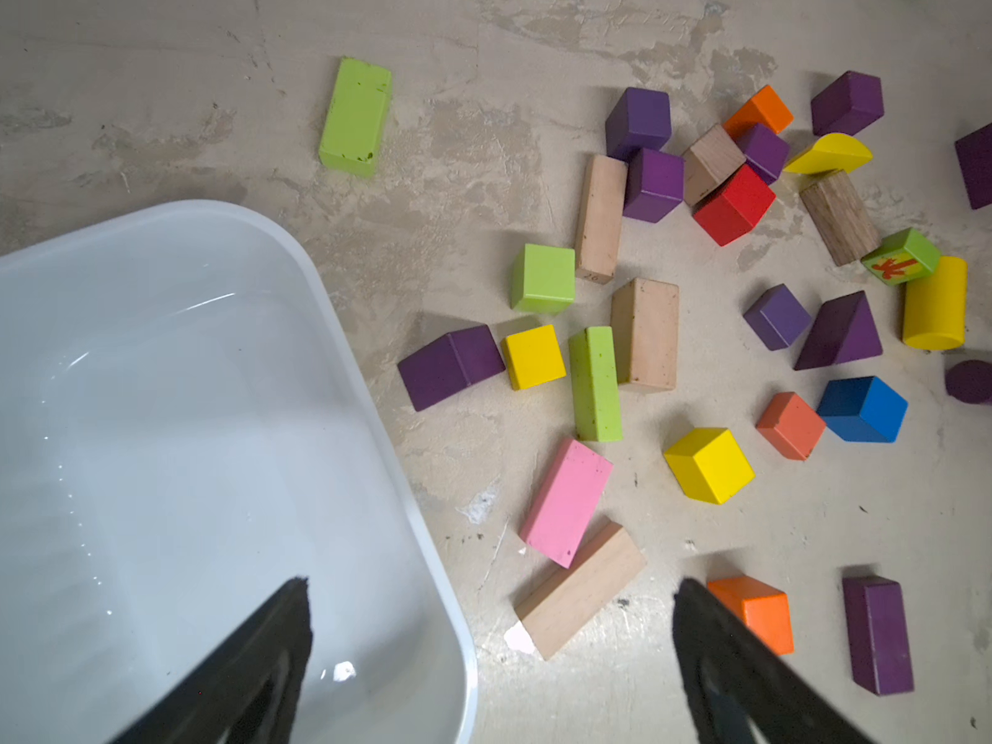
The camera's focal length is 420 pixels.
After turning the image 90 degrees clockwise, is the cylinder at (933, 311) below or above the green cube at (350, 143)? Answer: Below.
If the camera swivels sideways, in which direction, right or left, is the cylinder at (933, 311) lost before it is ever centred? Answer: Left.
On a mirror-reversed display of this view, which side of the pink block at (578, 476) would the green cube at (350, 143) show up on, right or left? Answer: Right.
